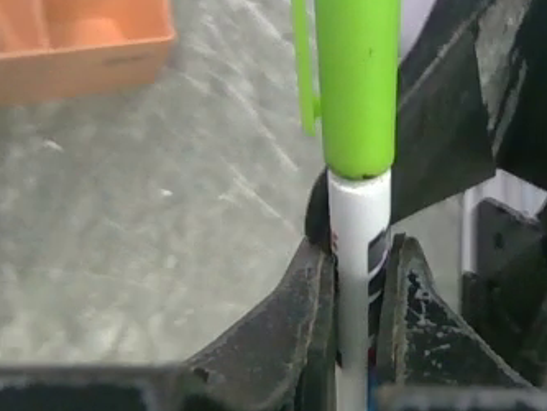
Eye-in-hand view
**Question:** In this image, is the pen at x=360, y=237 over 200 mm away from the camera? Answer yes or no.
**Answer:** No.

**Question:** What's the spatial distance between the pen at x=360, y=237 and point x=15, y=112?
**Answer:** It comes to 357 mm.

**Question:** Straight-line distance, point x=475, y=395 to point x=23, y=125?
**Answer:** 424 mm or so.

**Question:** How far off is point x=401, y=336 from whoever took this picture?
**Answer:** Somewhere near 90 mm.

